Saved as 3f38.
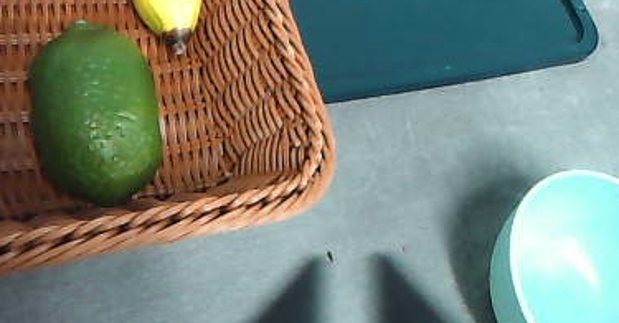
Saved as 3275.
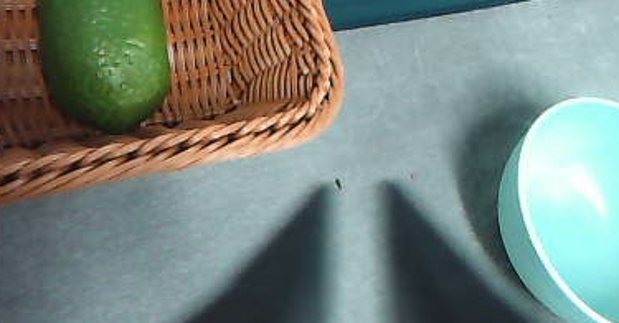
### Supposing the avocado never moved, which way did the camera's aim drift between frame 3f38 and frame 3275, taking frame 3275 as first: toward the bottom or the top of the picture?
The top

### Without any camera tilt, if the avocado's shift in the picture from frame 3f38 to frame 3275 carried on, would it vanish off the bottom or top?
Top

